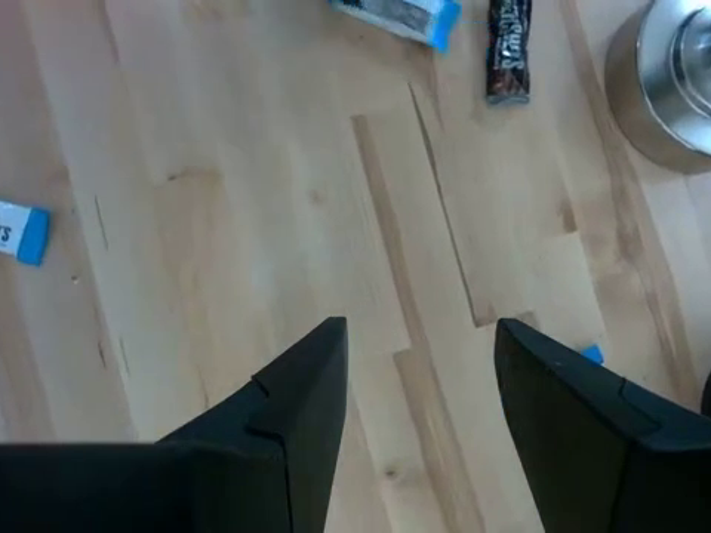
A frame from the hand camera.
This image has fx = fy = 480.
<question>If I'm looking through this camera, how far away is pixel (x=33, y=215)? Reply in plain English.</question>
<answer>The camera sees pixel (x=33, y=215) at a depth of 29.5 centimetres.</answer>
<question>Please tell me the depth of pixel (x=91, y=316) as seen from the camera. Reply in plain English.</question>
<answer>Pixel (x=91, y=316) has a depth from the camera of 30.3 centimetres.</answer>
<question>What's the distance from my viewpoint to pixel (x=495, y=159)? Reply in plain English.</question>
<answer>The camera is separated from pixel (x=495, y=159) by 31.7 centimetres.</answer>
<question>Give me the range from the camera to pixel (x=384, y=163). Reply in plain English.</question>
<answer>The depth of pixel (x=384, y=163) is 31.4 centimetres.</answer>
<question>I need the actual distance from pixel (x=485, y=169) to pixel (x=495, y=159), not the on-screen one. Reply in plain English.</question>
<answer>distance from pixel (x=485, y=169) to pixel (x=495, y=159) is roughly 1.0 centimetres</answer>
<question>How far from the camera would you say pixel (x=71, y=378) is? Reply in plain English.</question>
<answer>Relative to the camera, pixel (x=71, y=378) sits at a depth of 30.1 centimetres.</answer>
<question>Please verify whether the lens is less than 3 centimetres from pixel (x=612, y=406). (Y/N)</question>
<answer>N.</answer>
